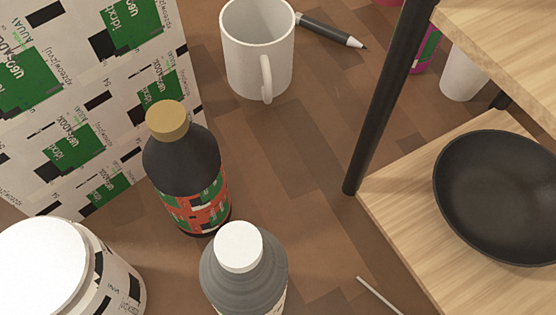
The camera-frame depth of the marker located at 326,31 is 58.6 centimetres.
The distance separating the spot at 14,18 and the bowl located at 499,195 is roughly 48.2 centimetres.
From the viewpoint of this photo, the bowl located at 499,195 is 46.3 centimetres away.
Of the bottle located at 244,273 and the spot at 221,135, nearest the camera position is the bottle located at 244,273.
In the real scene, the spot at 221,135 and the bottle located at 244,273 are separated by 27.4 centimetres, point to point.
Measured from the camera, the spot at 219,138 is 51.3 centimetres away.
